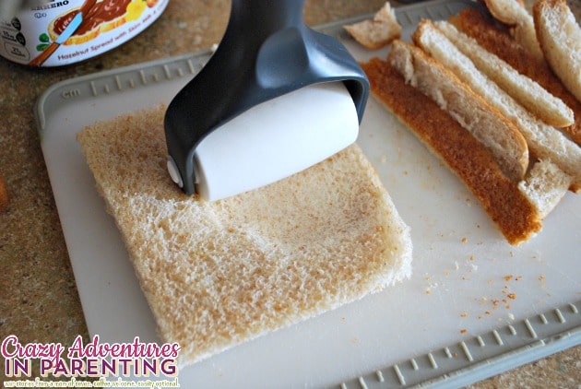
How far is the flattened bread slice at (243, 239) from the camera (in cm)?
35.1
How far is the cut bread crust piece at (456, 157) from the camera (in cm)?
38.7
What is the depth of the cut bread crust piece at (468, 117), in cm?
39.1
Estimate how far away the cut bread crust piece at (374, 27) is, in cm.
42.6
